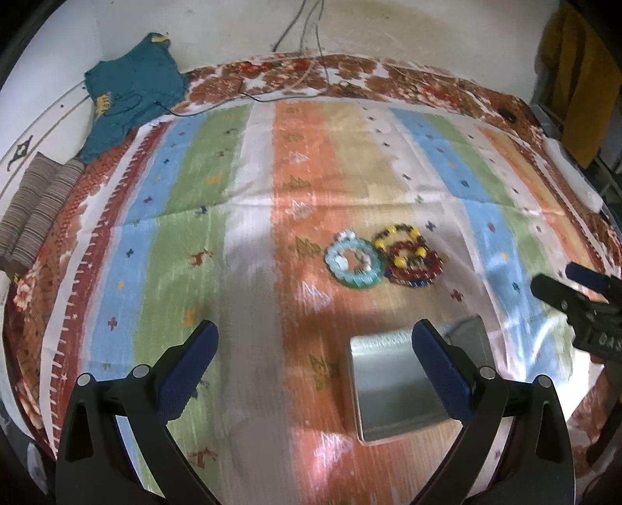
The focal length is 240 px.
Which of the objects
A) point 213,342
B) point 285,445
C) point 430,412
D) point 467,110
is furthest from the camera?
point 467,110

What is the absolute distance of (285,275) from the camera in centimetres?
27.5

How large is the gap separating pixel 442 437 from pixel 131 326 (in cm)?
38.2

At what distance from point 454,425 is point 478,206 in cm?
36.0

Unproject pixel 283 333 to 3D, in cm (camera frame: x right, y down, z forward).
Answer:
(-3.3, 7.9, 23.7)

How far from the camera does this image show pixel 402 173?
0.39 m

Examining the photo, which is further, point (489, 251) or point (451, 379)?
point (489, 251)

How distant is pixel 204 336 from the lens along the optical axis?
3.76 inches

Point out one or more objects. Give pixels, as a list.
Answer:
- teal garment (128, 93)
- folded striped cloth (35, 210)
- white power strip (572, 175)

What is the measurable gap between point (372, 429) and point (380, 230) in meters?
0.25

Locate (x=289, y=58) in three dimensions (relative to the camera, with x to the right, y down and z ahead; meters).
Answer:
(-0.097, -0.750, 0.673)

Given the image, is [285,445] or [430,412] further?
[430,412]

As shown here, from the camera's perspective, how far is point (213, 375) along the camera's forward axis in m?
0.21

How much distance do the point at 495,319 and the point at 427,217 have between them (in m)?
0.18

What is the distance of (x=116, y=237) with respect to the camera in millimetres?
296

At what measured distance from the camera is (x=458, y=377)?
2.56 inches

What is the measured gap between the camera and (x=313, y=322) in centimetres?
24.9

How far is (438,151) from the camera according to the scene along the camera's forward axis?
1.488 ft
